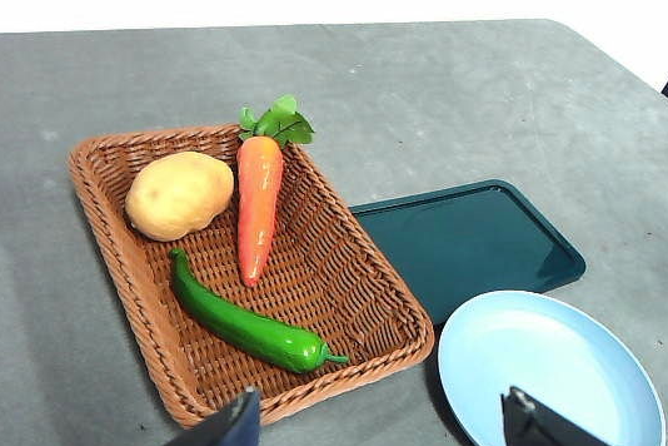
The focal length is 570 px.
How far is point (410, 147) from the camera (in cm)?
69.2
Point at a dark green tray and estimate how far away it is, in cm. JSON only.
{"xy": [467, 242], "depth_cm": 59.3}
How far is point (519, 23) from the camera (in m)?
1.060
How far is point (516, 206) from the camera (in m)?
0.659
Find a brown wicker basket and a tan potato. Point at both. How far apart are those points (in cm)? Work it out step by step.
Brown wicker basket: pixel (363, 259), depth ~ 45.8 cm
Tan potato: pixel (178, 193), depth ~ 44.7 cm
Gap in the image plane ~ 15.4 cm
Depth gap = 45.8 - 44.7 = 1.1 cm
Total distance = sqrt(gap in the image plane**2 + depth gap**2) = sqrt(15.4**2 + 1.1**2) = 15.4 cm
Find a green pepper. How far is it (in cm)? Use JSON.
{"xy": [240, 325], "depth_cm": 41.1}
